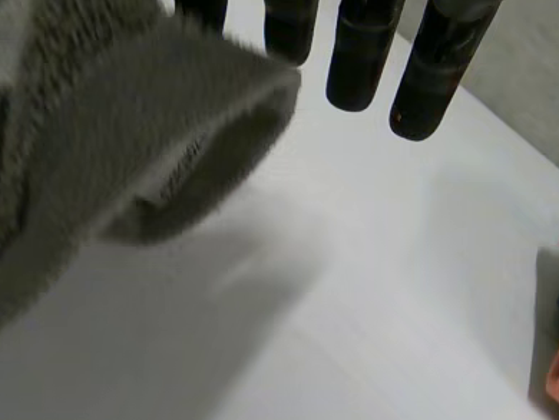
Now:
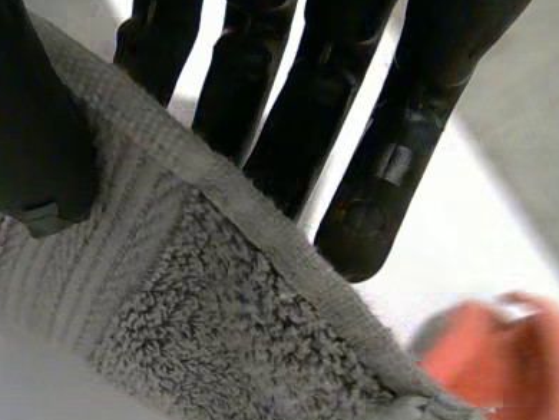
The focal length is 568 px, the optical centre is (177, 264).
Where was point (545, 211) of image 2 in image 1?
out of view
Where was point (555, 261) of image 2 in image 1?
out of view
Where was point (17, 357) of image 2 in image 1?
[192, 373]
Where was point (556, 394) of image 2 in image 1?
out of view
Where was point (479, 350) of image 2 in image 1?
out of view
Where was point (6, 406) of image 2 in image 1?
out of view
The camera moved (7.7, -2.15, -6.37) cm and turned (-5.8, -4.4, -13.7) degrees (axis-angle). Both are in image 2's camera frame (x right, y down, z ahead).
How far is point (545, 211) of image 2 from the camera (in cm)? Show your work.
Match in image 1: out of view, so can't triangulate
Estimated depth ≈ 61.3 cm
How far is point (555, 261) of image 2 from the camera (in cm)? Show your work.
Match in image 1: out of view, so can't triangulate
Estimated depth ≈ 62.0 cm
